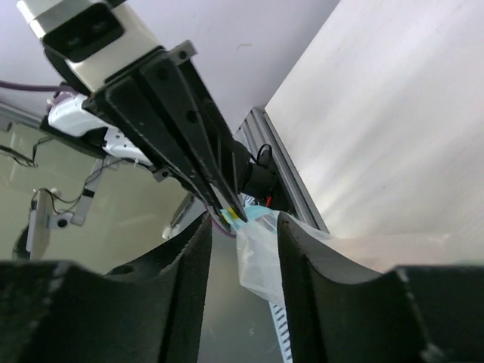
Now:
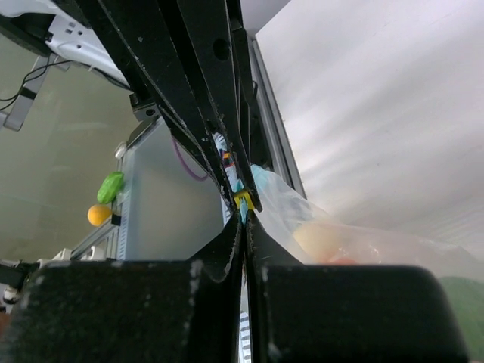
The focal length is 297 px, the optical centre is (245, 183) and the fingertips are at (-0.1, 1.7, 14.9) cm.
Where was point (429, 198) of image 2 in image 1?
[435, 206]
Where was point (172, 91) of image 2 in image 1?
[166, 149]
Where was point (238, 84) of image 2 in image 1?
[217, 137]
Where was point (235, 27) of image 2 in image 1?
[206, 102]
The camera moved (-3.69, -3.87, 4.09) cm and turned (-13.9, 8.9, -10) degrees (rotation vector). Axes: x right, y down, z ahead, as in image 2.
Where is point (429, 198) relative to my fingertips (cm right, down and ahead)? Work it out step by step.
Same point in image 1: (435, 206)
Lens distortion: small
With the camera's turn undone = (435, 206) rotated by (13.9, -8.9, 10) degrees = (375, 161)
Parallax in x = 375 − 429 = -54 px
Pixels from centre = 375 − 245 = 130 px
Depth = (focal length × move right − pixels from centre × move ahead) / parallax = (297 × (-3.69) − 130 × 4.09) / (-54) = (-1095.93 − 531.7) / (-54) = -1627.63 / (-54) = 30.1 cm
Right of the camera ≈ 18.9 cm
Down from the camera ≈ 1.5 cm
Offset = (right, down, depth) − fingertips = (18.9, 1.5, 30.1) − (-0.1, 1.7, 14.9) = (19.0, -0.2, 15.2) cm
Between the fingers? no
